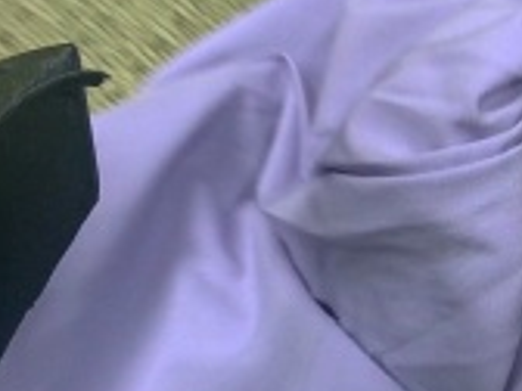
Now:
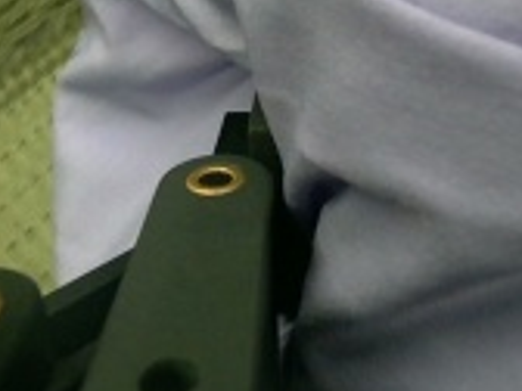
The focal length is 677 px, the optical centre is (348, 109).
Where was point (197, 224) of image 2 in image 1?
on the gripper
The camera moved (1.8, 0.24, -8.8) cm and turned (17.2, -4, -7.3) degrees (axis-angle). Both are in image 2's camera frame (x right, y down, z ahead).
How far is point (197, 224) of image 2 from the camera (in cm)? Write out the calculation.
Same point in image 1: it moves with the camera, so can't triangulate
Estimated depth ≈ 7.0 cm
